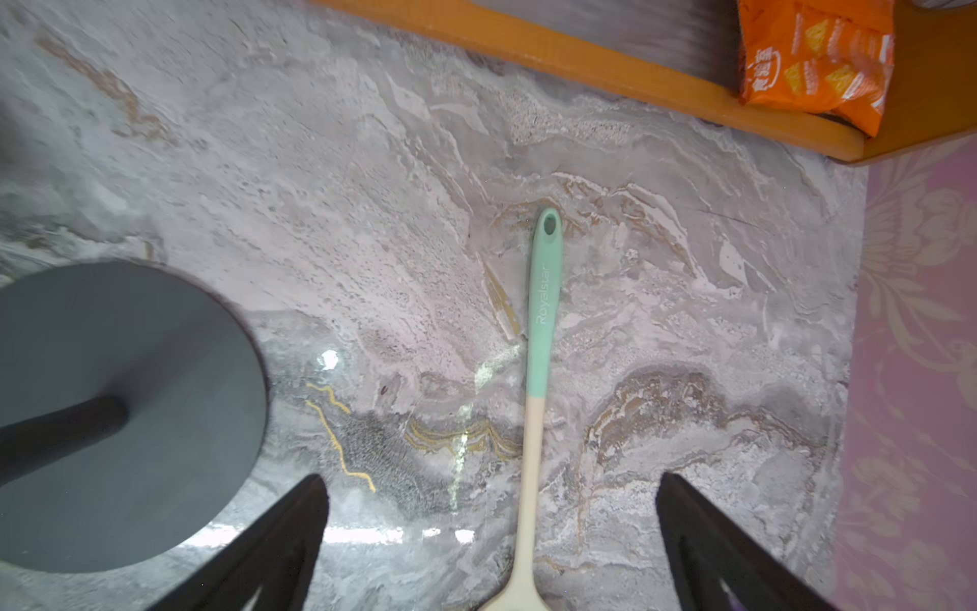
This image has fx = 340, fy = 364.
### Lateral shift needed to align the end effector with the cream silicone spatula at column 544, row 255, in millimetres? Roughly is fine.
35 millimetres right to line up with the cream silicone spatula at column 544, row 255.

